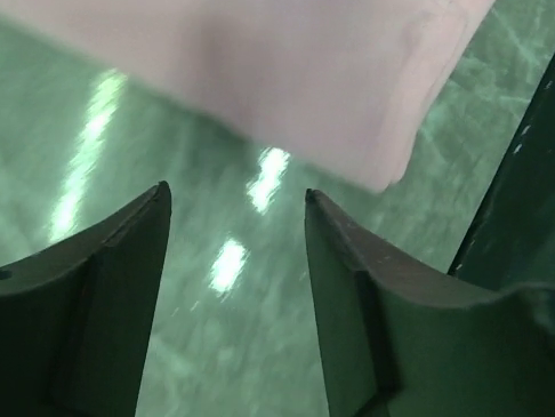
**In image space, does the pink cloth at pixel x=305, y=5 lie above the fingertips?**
Yes

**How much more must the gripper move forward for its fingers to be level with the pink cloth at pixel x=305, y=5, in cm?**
10.9 cm

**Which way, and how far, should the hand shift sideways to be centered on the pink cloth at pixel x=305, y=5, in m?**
Right by 0.029 m

